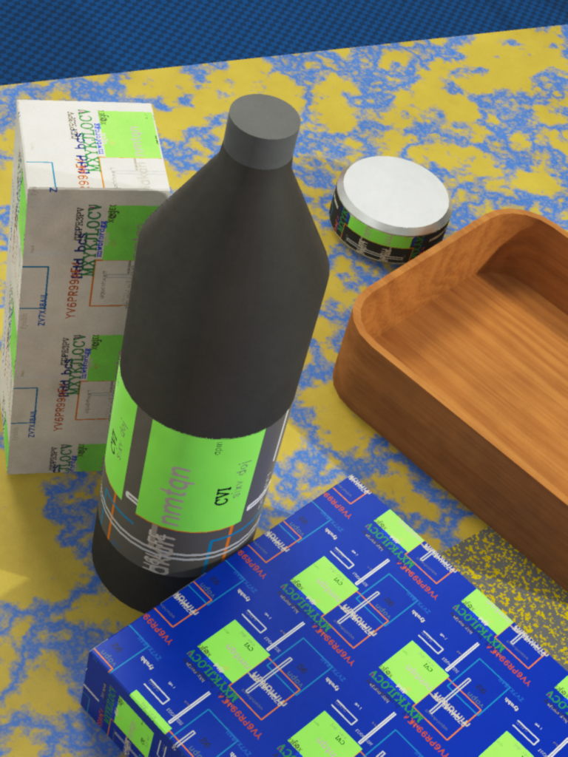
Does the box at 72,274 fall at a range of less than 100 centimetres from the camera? Yes.
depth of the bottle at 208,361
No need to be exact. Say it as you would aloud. Sixty-three centimetres.
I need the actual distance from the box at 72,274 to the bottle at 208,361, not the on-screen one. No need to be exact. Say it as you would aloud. Twelve centimetres.
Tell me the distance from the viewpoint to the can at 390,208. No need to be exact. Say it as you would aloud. One hundred centimetres.
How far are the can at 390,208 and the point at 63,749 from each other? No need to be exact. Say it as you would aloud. Forty-six centimetres.
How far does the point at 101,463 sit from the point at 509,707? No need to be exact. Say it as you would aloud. Twenty-eight centimetres.
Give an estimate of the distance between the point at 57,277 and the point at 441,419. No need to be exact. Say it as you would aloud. Twenty-six centimetres.
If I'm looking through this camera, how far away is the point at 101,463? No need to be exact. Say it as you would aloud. Eighty-four centimetres.
